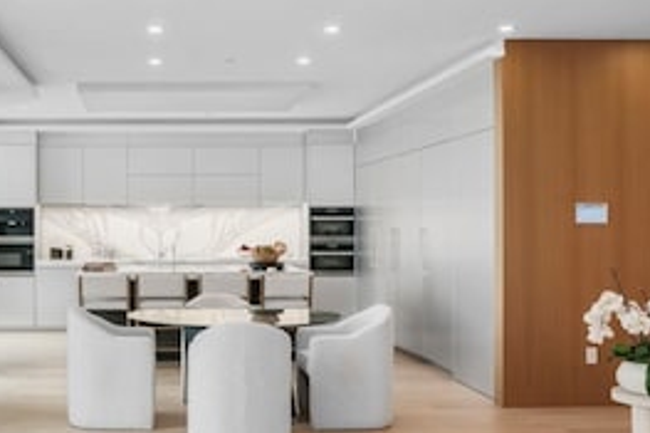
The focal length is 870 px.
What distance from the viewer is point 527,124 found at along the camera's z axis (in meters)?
6.84

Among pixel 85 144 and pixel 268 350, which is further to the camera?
pixel 85 144

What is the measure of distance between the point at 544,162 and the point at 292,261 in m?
4.76

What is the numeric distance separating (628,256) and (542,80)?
144 centimetres

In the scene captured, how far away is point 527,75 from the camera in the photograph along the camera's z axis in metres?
6.86

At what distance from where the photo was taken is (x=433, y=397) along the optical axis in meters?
7.10

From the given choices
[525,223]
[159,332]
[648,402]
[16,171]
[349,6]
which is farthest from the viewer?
[16,171]

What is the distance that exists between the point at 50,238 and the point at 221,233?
2.18 metres

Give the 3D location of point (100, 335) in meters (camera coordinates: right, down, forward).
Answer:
(-1.49, 0.79, 5.63)

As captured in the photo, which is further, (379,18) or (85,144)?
(85,144)

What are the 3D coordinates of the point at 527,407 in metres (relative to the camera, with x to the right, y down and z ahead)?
(1.42, 1.39, 6.80)

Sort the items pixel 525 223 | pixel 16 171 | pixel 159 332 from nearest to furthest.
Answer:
pixel 525 223, pixel 159 332, pixel 16 171

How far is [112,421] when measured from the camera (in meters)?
5.63

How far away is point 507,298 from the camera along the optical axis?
6814mm

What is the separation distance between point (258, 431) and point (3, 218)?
6403 mm

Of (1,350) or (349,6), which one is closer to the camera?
(349,6)

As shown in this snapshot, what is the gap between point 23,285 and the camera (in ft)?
33.8

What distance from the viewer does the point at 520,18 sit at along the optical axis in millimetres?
6177

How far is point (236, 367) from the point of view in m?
5.02

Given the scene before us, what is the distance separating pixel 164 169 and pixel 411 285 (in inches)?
137

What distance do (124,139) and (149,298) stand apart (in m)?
2.76

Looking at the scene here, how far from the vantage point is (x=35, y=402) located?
6348 mm

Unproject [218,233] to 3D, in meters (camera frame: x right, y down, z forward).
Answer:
(-1.37, 0.22, 11.13)
